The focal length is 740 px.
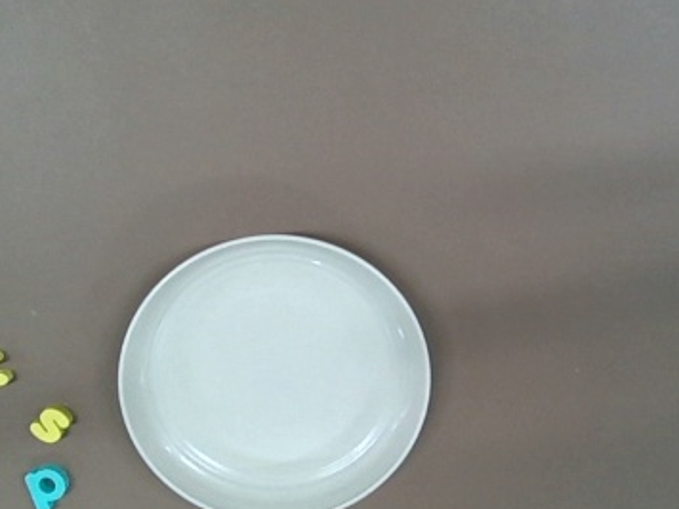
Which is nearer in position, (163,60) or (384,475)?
(163,60)

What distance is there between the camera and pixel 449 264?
1.583 ft

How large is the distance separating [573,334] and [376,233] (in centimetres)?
15.3

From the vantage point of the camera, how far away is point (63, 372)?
0.49 m

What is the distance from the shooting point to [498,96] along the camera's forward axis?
460mm

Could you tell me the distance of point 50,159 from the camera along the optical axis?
1.497ft

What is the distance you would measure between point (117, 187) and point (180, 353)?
0.11m

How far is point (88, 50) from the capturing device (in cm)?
44.3

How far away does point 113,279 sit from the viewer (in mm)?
475

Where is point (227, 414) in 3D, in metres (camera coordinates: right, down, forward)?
(-0.074, 0.108, 0.496)

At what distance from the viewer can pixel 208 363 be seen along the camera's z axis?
19.18 inches

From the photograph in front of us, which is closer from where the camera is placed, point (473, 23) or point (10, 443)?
point (473, 23)

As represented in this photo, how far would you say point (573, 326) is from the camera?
1.628 ft

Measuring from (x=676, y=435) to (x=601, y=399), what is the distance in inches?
2.60

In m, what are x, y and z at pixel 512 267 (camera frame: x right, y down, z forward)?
(0.114, 0.009, 0.485)

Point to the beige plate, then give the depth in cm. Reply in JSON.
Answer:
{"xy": [277, 380], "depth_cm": 49.3}

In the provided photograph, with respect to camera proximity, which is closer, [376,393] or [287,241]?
[287,241]

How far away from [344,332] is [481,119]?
16.3 centimetres
